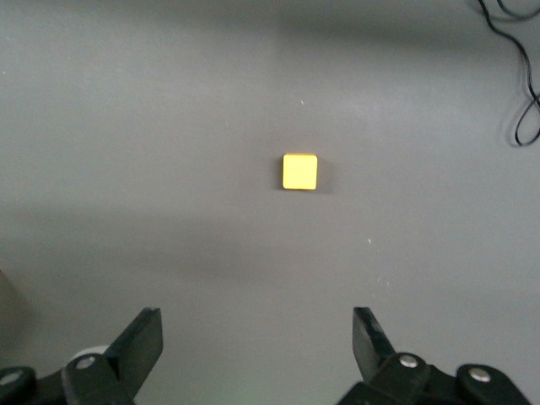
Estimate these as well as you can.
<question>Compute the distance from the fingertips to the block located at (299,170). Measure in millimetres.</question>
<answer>350</answer>
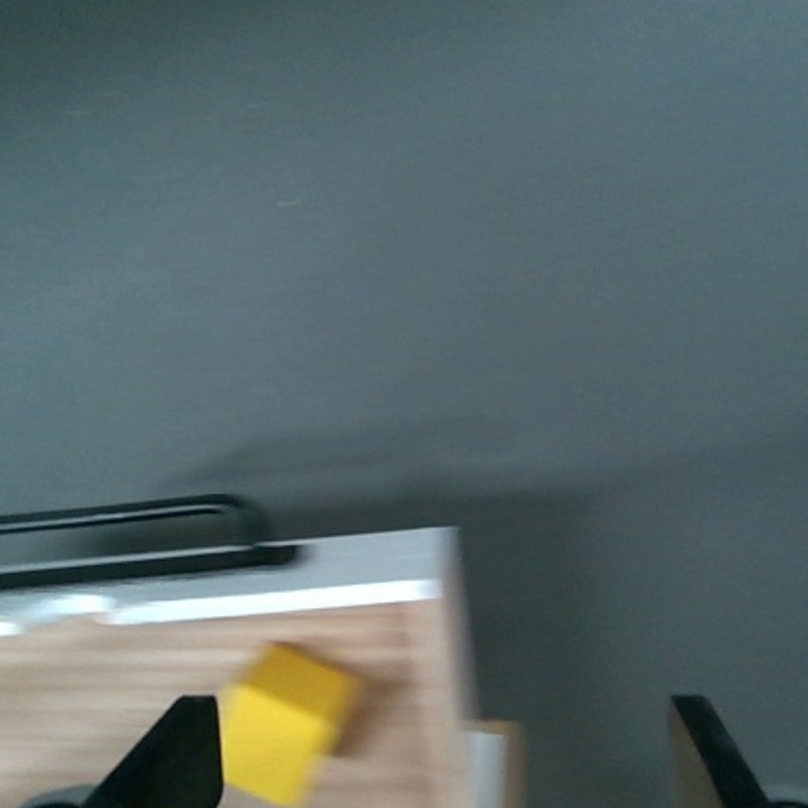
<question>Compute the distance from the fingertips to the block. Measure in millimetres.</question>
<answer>218</answer>
